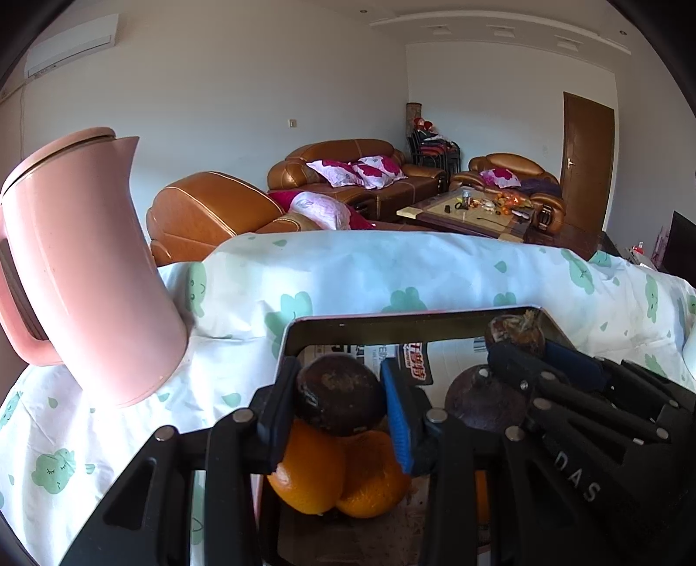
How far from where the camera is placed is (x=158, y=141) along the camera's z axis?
1.46 m

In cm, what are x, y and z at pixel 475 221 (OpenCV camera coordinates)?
(77.2, -37.7, 146.1)

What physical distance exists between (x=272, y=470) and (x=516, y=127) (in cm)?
455.3

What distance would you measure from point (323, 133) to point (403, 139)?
176.6cm

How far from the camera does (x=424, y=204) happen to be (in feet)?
5.69

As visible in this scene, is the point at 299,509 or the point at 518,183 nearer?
the point at 299,509

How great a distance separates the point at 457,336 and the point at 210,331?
222mm

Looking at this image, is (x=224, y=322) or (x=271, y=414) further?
(x=224, y=322)

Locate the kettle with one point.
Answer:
(77, 270)

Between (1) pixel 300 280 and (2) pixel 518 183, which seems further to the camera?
(2) pixel 518 183

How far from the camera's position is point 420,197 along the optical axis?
2738mm

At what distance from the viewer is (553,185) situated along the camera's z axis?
253.1 centimetres

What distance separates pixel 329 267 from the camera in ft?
0.74

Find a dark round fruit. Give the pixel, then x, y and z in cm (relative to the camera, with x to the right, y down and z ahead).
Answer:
(339, 392), at (-0.3, 4.2, 9.6)

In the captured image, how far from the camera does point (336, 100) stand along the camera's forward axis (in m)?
2.67

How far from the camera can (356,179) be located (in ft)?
7.36

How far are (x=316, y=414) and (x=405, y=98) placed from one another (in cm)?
484.6

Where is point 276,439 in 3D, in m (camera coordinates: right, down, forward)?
(-0.022, 0.048, 0.070)

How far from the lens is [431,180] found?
296.6 cm
